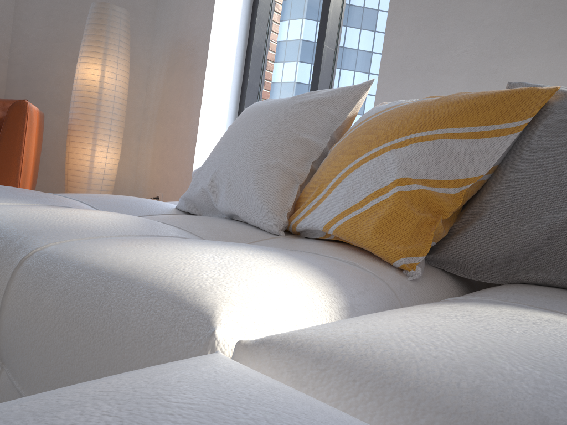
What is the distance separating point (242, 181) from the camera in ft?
4.09

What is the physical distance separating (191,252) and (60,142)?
337cm

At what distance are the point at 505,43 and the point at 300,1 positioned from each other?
67.4 inches

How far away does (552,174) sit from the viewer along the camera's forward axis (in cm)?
86

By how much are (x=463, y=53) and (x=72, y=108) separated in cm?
237

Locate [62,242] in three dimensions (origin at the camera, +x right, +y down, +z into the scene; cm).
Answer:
(-33, 5, 74)

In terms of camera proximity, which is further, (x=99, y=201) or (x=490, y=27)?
(x=490, y=27)

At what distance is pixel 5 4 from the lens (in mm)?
3490

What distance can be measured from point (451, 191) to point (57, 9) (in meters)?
3.57

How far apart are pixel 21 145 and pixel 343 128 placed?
74.1 inches

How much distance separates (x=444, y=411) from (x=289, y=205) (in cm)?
88

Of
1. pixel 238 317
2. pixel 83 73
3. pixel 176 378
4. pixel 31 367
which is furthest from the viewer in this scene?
pixel 83 73

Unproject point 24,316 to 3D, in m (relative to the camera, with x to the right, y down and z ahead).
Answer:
(-0.34, 0.14, 0.64)

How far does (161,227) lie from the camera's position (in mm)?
984

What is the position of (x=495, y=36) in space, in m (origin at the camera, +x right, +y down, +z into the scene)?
(0.89, -0.74, 2.07)

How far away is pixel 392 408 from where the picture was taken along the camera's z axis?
339 mm

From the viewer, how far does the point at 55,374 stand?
1.87 feet

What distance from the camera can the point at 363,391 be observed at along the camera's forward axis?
1.17 feet

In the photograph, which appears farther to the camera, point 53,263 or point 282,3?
point 282,3

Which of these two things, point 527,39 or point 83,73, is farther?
point 83,73

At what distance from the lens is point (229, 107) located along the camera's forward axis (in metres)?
3.44

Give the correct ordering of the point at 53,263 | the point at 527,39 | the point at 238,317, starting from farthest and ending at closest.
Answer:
the point at 527,39, the point at 53,263, the point at 238,317

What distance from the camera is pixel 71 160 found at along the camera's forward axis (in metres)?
3.16
